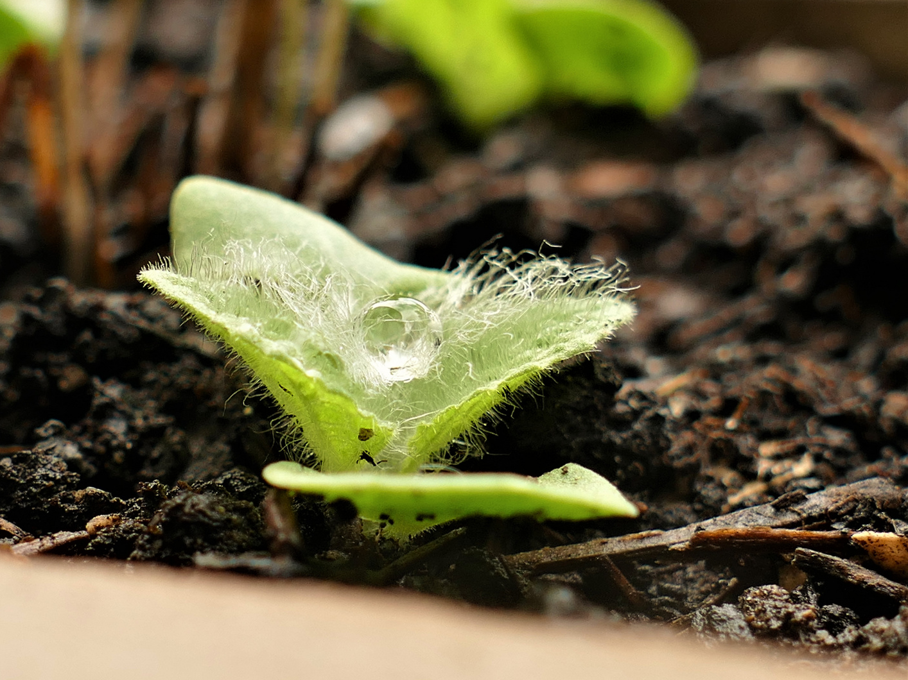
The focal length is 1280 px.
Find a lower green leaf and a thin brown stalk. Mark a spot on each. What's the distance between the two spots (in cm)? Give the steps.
Lower green leaf: at (458, 496), depth ~ 5.5 cm
Thin brown stalk: at (43, 146), depth ~ 10.2 cm
Difference in the image plane ~ 3.8 cm
Depth difference = 10.2 - 5.5 = 4.7 cm
Straight-line distance = sqrt(difference in the image plane**2 + depth difference**2) = sqrt(3.8**2 + 4.7**2) = 6.0 cm
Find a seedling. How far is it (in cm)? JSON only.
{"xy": [384, 346], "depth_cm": 6.8}
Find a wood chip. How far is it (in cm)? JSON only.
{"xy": [48, 543], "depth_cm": 6.3}
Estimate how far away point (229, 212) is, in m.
0.067
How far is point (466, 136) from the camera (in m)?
0.137
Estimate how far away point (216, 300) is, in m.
0.061
